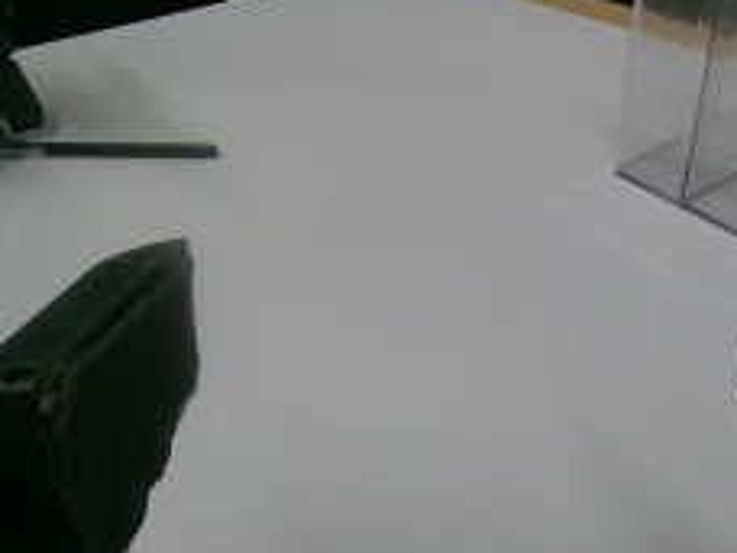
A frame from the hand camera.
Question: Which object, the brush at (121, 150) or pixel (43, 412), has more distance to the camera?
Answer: The brush at (121, 150)

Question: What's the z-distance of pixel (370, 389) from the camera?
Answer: 9.6 inches

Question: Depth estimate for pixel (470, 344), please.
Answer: 10.1 inches

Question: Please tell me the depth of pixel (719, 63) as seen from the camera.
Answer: 10.5 inches

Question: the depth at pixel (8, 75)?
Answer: 15.8 inches

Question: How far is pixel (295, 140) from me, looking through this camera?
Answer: 15.6 inches

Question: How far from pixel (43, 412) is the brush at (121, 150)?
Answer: 14.1 inches

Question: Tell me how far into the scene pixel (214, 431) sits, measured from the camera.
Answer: 9.3 inches

